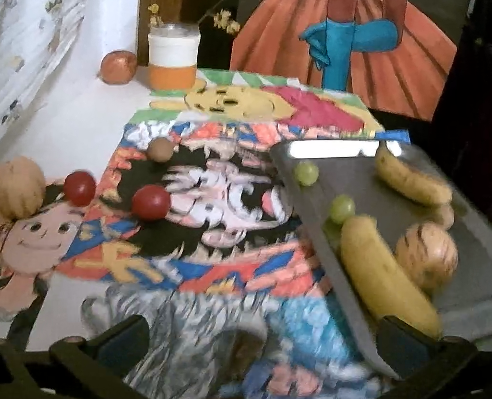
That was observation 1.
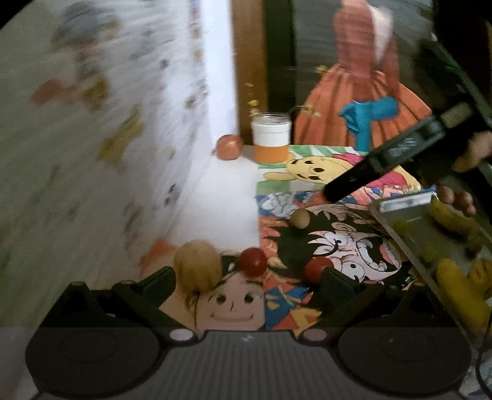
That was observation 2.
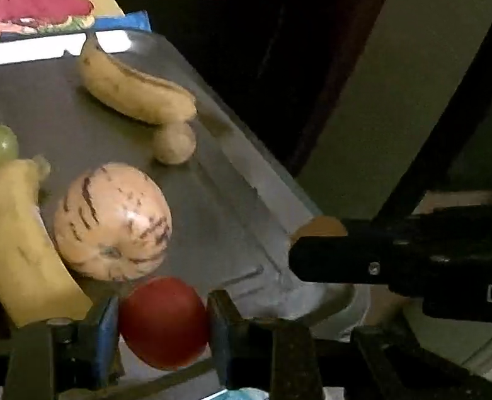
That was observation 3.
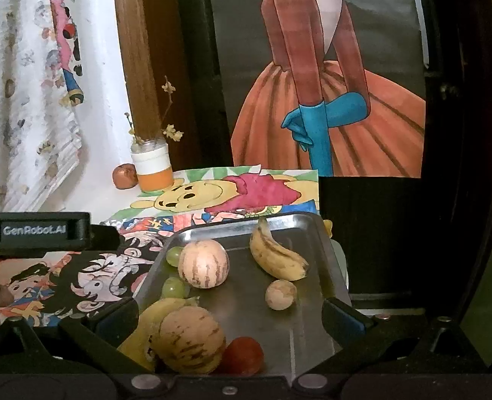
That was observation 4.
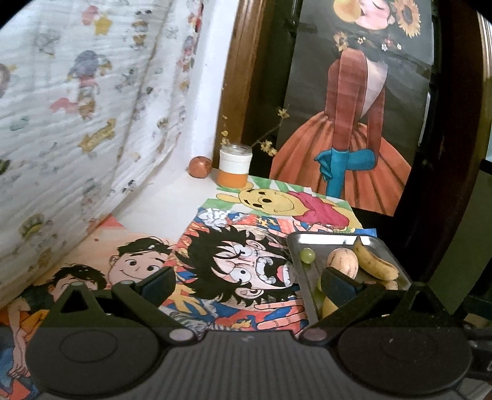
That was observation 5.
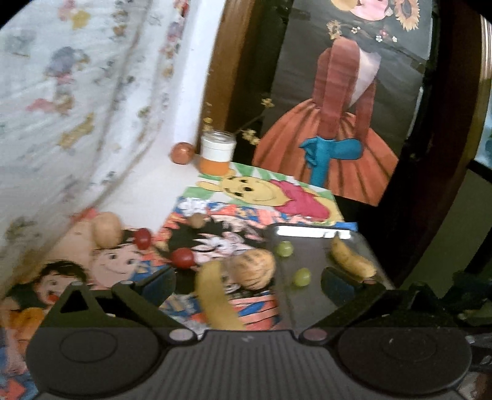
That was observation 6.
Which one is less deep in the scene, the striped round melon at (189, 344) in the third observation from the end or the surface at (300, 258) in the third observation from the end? striped round melon at (189, 344) in the third observation from the end
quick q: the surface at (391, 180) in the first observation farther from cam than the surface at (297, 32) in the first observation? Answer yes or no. no
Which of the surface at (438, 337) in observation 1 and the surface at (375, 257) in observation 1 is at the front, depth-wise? surface at (438, 337) in observation 1
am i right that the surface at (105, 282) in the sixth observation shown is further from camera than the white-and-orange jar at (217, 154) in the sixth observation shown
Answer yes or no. no
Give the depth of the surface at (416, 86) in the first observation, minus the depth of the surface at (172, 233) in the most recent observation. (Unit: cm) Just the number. 53.0
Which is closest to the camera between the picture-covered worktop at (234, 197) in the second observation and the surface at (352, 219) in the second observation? surface at (352, 219) in the second observation
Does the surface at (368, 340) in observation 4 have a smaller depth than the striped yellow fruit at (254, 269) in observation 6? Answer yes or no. yes
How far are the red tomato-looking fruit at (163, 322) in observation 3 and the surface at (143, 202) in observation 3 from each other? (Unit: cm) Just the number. 7.3
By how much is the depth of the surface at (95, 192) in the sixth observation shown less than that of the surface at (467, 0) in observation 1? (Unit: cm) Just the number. 41.4
